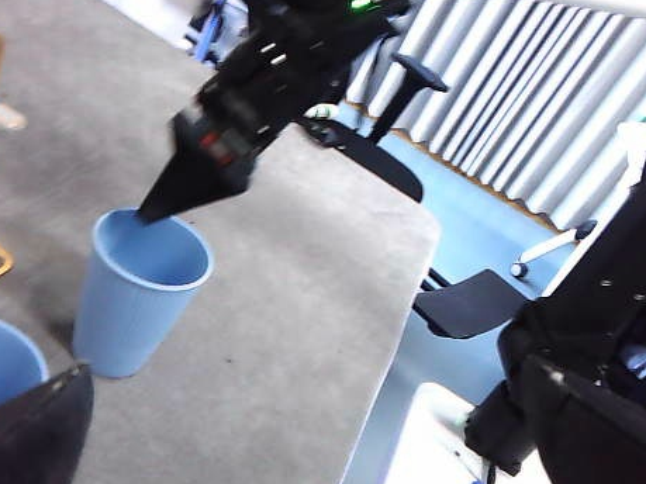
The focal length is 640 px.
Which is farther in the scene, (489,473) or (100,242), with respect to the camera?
(489,473)

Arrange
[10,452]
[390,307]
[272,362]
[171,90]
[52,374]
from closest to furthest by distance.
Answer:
[10,452] < [52,374] < [272,362] < [390,307] < [171,90]

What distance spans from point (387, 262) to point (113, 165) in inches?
13.57

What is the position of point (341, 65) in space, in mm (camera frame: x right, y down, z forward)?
(10, -102, 369)

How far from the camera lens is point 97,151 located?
693 mm

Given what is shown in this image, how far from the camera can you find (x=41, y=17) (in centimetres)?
88.1

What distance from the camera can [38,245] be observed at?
0.542 m

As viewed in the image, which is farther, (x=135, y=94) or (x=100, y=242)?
(x=135, y=94)

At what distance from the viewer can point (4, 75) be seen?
726 mm

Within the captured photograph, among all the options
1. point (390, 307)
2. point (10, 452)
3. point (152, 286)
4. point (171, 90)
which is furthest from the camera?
point (171, 90)

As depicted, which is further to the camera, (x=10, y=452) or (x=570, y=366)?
(x=570, y=366)

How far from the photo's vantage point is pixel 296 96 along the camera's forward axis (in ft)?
1.233

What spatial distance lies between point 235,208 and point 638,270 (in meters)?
0.416

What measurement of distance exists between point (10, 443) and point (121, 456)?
0.355 meters

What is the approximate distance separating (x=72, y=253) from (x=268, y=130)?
26.1 cm

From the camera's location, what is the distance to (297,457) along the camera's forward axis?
1.610ft

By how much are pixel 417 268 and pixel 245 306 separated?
0.961 feet

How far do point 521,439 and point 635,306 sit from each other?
15.2 cm

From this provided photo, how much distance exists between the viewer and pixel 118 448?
428mm

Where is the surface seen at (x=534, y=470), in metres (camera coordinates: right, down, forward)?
(0.201, 0.218, 0.612)

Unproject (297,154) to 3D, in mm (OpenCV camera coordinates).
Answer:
(-37, -127, 921)

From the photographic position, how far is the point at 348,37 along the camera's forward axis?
1.167ft

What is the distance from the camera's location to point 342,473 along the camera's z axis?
500 millimetres
